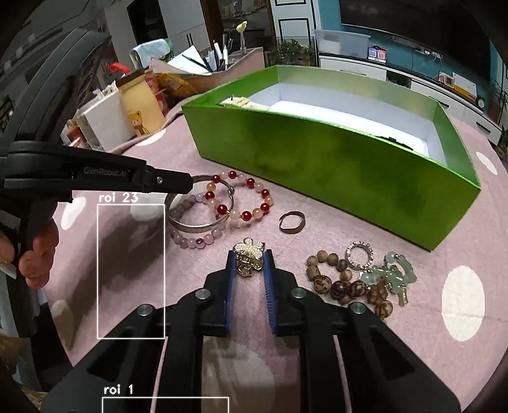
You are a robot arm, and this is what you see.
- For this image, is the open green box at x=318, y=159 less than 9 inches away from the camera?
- yes
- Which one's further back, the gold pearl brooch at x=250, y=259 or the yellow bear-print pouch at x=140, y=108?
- The yellow bear-print pouch is further away.
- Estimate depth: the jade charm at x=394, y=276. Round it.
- Depth: 4 inches.
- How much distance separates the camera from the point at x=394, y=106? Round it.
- Roughly 8 inches.
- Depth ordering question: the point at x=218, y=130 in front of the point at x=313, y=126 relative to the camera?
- no
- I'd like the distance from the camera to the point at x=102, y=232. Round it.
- It's roughly 7 inches from the lens.
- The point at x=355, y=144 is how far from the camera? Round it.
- Close to 4 inches.
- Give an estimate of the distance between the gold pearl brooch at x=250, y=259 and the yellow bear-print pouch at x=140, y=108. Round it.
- Estimated: 14 inches.
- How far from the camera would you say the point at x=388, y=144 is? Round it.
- 3 inches or so.
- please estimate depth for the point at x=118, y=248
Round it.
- That's 6 inches.
